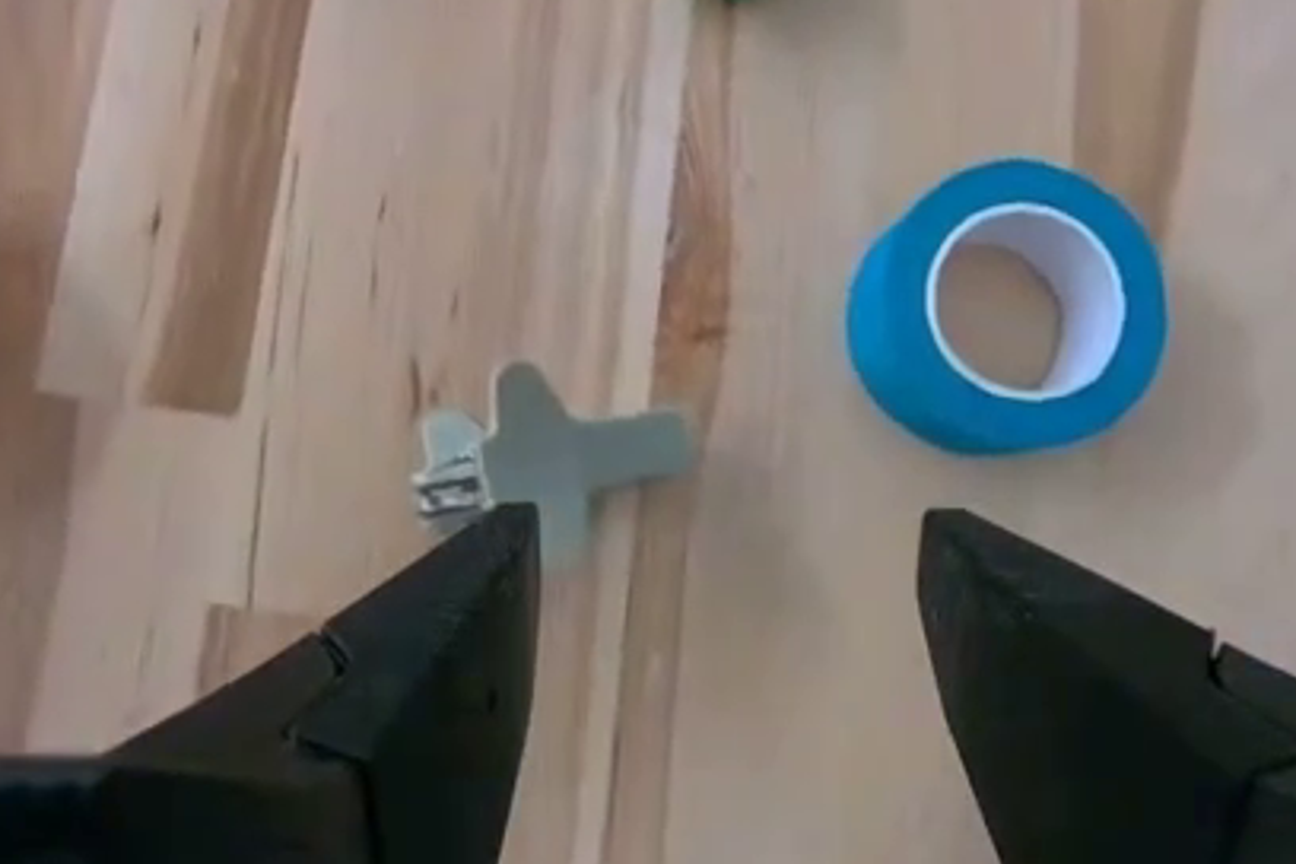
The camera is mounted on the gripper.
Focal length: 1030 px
Question: In normalised coordinates running from -1 at the right edge to +1 at the left edge, is the light blue tape roll's horizontal coordinate negative or positive?
Answer: negative

Question: Would the light blue tape roll be left of centre in a horizontally flipped copy of this image?
Answer: yes

